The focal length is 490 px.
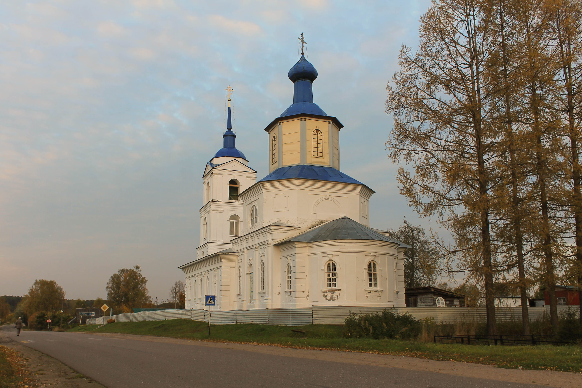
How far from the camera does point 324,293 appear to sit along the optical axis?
23953mm

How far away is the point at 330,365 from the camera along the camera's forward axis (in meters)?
10.8

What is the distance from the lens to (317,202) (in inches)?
1121

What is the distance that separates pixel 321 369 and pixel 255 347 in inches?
257

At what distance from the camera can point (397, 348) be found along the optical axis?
1415 cm

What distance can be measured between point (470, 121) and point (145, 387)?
13287 mm

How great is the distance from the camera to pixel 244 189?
156ft

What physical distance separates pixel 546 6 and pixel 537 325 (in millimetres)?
11065

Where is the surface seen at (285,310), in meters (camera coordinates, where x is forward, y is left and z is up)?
(22.95, 0.26, -5.48)

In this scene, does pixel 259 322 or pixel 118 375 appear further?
pixel 259 322

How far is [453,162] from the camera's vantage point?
16312mm

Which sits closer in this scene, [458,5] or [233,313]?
[458,5]

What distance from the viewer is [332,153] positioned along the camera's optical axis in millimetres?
30875

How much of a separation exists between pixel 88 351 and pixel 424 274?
12.2 metres

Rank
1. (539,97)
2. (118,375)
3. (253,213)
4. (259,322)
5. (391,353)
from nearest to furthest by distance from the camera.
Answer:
(118,375)
(391,353)
(539,97)
(259,322)
(253,213)

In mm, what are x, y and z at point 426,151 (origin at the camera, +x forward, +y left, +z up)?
(16938, -4719, 1471)

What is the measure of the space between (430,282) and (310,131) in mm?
14907

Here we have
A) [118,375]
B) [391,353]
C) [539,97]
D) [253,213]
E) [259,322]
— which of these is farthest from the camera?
[253,213]

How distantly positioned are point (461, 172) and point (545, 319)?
6.72m

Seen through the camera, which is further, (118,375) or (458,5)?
(458,5)

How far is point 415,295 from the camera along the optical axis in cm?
3397

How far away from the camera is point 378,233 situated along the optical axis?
28828mm

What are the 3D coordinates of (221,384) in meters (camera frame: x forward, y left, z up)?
(8.38, 1.20, -3.27)
